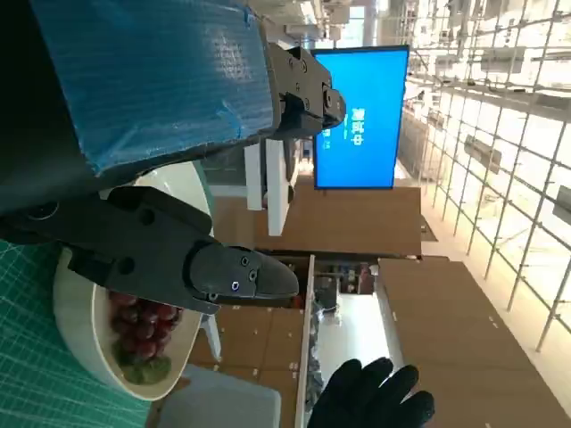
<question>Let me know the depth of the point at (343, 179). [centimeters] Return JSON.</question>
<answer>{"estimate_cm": 144.4}</answer>
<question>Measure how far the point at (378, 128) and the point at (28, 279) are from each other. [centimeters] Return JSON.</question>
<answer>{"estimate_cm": 126.6}</answer>
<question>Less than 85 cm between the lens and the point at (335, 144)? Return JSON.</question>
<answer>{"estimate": false}</answer>
